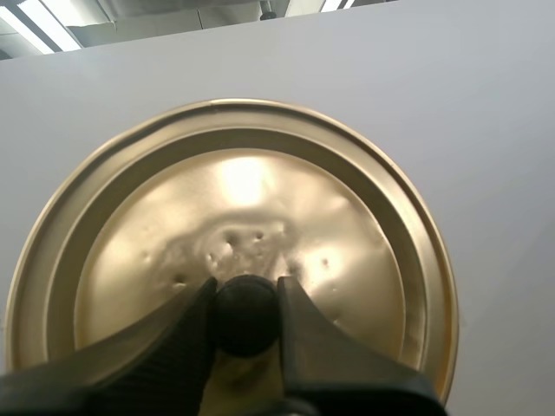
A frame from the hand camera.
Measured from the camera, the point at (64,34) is 2.133 m away.
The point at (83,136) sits 0.307 m from the camera.
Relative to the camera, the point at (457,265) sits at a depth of 0.462 m.
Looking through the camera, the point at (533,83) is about 0.474 m away.
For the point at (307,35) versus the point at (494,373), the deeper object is the point at (494,373).
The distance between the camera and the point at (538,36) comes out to 0.461 m.
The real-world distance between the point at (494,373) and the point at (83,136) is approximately 0.599 m.
